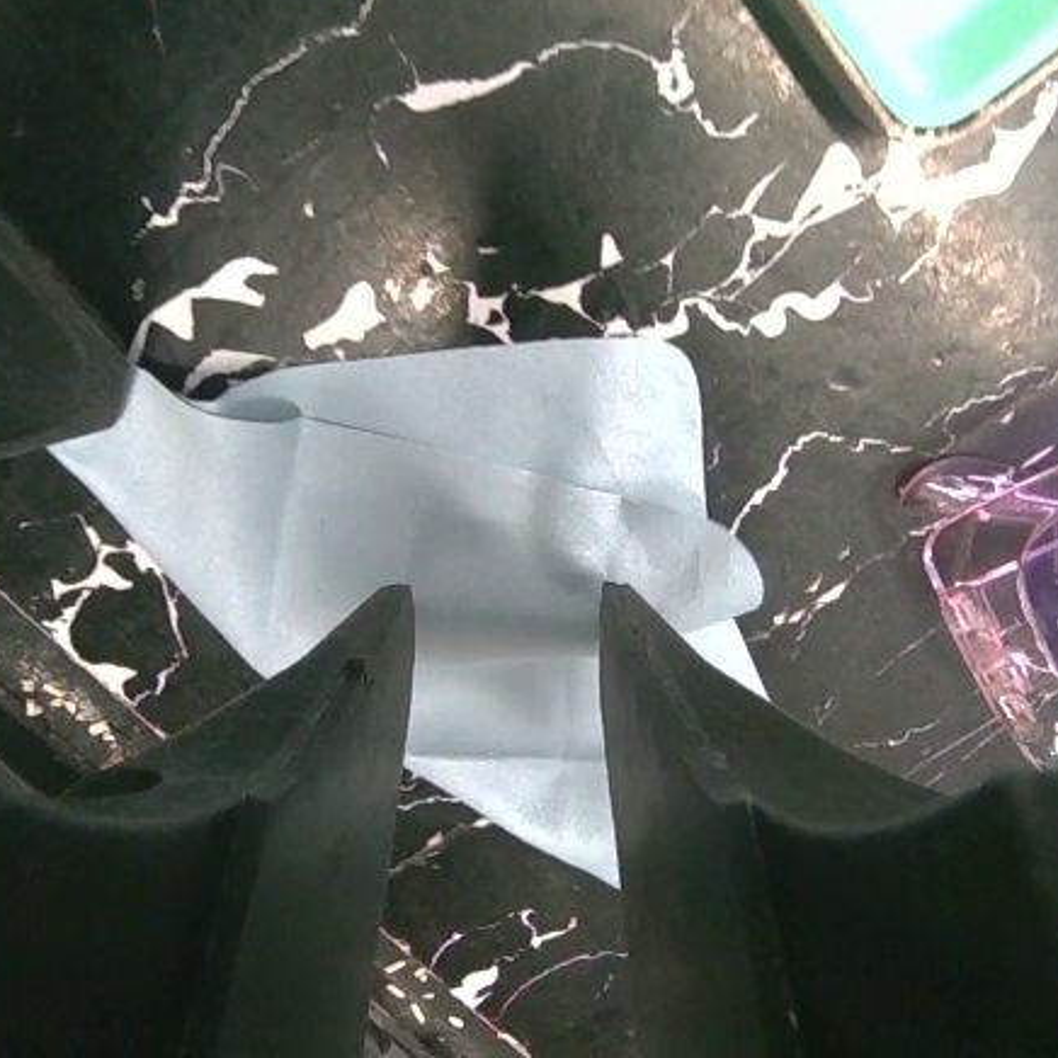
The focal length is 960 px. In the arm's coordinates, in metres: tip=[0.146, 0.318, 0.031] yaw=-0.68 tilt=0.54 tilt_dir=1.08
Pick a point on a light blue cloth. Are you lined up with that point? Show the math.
Light blue cloth: pixel (503, 481)
Going straight down, the gripper lands at: (511, 582)
Error right in the picture ≈ -0.002 m
Error up in the picture ≈ 0.017 m
Picture right, in the arm's axes = (cos(yaw), sin(yaw)) = (cos(-0.68), sin(-0.68)) = (0.778, -0.629)
Picture up, in the arm's axes = (-sin(yaw), cos(yaw)) = (0.629, 0.778)
Move = error right × picture right + error up × picture up = -0.002 × (0.778, -0.629) + 0.017 × (0.629, 0.778) = (0.009, 0.014) m
Target = tip + move = (0.146, 0.318) + (0.009, 0.014) = (0.155, 0.332) m
Distance to move = √(0.009² + 0.014²) = 0.017 m
Lined up (within 0.02 m)? 0.017 < 0.02, so yes
